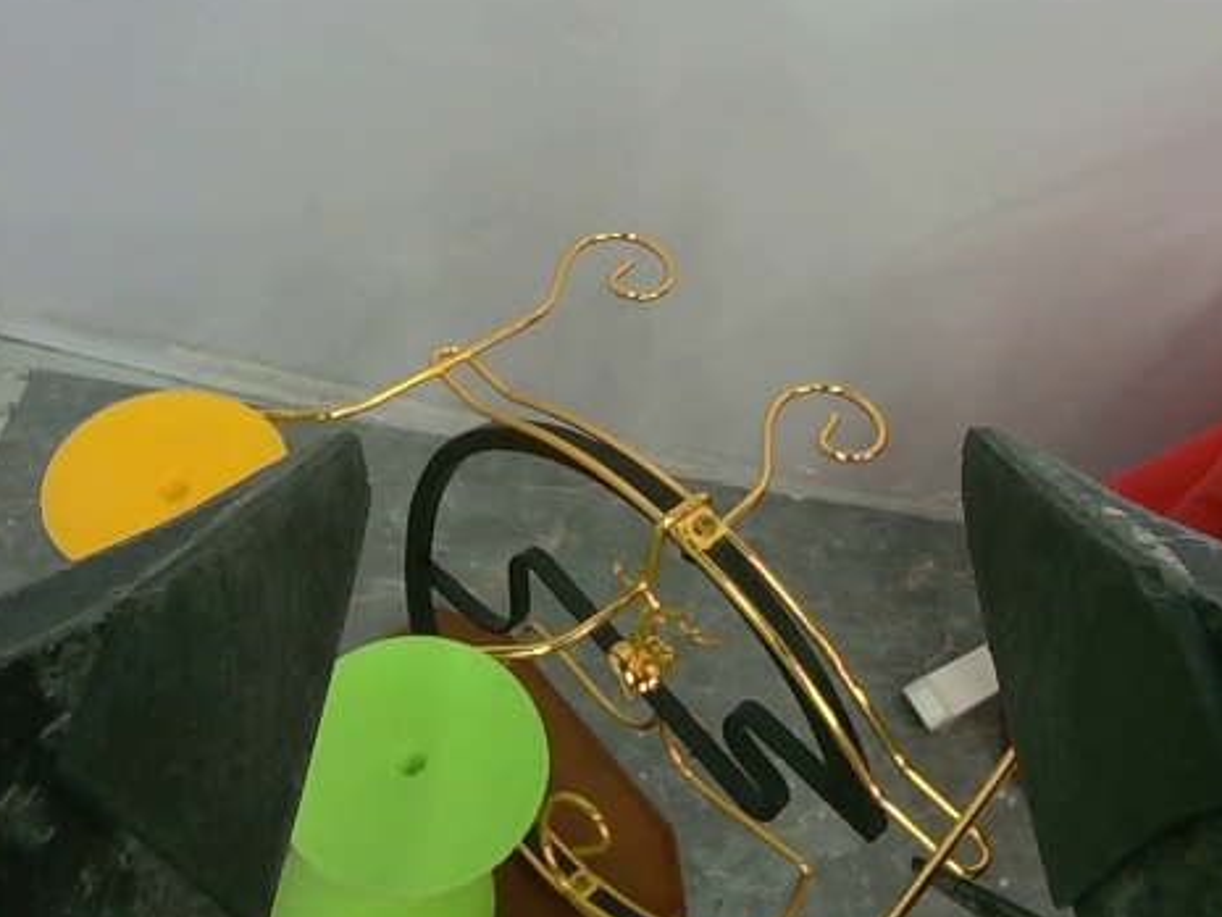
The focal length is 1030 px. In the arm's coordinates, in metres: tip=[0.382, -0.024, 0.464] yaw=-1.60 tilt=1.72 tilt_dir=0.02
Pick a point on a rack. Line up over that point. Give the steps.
Rack: at (689, 534)
Spot straight below the gripper: (460, 892)
Gap right in the image ≈ 0.057 m
Gap up in the image ≈ 0.109 m
Image right, in the arm's axes = (cos(yaw), sin(yaw)) = (cos(-1.60), sin(-1.60)) = (-0.029, -1.000)
Image up, in the arm's axes = (-sin(yaw), cos(yaw)) = (1.000, -0.029)
Move = gap right × image right + gap up × image up = 0.057 × (-0.029, -1.000) + 0.109 × (1.000, -0.029) = (0.107, -0.060) m
New position = tip + move = (0.382, -0.024) + (0.107, -0.060) = (0.489, -0.084) m
Length of the move = √(0.107² + (-0.060)²) = 0.123 m
Lined up before the move (within 0.02 m)? 0.123 ≥ 0.02, so no
